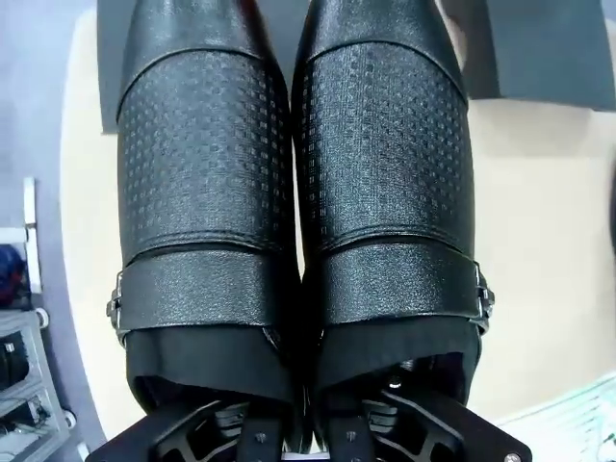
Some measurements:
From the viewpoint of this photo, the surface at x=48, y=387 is one hundred seventeen centimetres away.
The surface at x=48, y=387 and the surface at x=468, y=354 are one hundred seventy-five centimetres apart.
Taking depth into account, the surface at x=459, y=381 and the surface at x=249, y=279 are eight centimetres apart.
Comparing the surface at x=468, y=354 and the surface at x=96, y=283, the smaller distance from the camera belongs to the surface at x=468, y=354.
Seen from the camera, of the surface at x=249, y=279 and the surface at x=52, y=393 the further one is the surface at x=52, y=393.
